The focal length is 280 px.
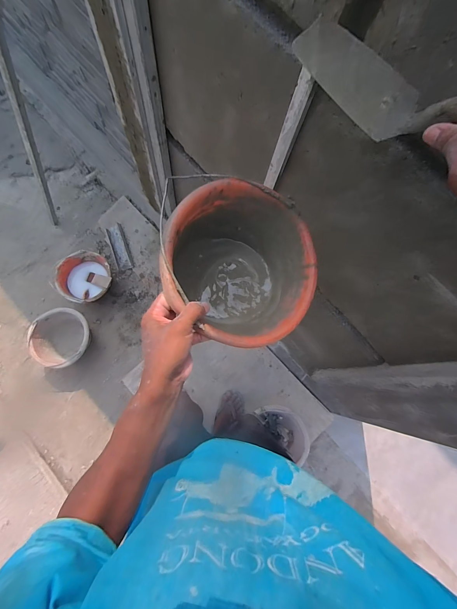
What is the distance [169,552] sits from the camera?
22.9 cm

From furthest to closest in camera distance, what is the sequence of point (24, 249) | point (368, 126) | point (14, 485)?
point (24, 249) → point (14, 485) → point (368, 126)

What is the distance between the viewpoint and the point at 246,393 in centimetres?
135.4

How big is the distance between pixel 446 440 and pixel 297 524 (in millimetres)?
579

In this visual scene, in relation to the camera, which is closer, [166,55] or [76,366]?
[166,55]

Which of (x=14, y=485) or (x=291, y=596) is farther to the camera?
(x=14, y=485)

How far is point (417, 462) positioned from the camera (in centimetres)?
119.1

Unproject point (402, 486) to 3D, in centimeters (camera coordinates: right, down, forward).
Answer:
(74.2, 77.7, 120.4)

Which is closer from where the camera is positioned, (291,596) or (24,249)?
(291,596)

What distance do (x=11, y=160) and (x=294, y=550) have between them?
2149mm

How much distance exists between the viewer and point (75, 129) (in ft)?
4.82

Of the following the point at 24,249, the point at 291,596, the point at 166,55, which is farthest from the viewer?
the point at 24,249

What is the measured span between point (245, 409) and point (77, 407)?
2.586 ft

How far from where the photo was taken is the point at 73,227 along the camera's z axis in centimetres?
150.1

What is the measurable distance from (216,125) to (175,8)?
199 millimetres

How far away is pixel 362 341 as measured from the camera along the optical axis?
0.79 meters

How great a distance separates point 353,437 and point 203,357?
77.4 centimetres

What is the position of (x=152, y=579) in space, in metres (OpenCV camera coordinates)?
(-0.056, 0.201, 0.207)

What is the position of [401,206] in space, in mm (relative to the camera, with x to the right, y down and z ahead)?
(269, -152, 439)

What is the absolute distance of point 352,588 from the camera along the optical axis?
19.2 cm

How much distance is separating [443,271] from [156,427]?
0.48 metres

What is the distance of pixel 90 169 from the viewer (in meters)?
1.56

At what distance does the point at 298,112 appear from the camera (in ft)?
1.47
